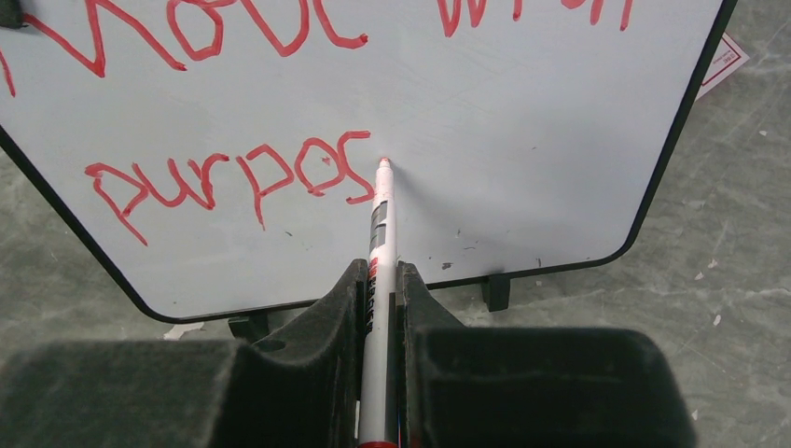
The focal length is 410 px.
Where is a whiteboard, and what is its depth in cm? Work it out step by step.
Location: (518, 100)
Edges: (16, 160), (666, 160)
Size in the image = 666 − 16 = 650 px
Physical size ≈ 30.3 cm
Distance = focal length × physical size ÷ size in the image = 410 × 30.3 ÷ 650 = 19.1 cm
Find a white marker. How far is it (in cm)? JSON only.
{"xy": [377, 394], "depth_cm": 9.9}
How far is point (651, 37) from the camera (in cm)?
16.5
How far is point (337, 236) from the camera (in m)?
0.219
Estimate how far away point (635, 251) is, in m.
0.289
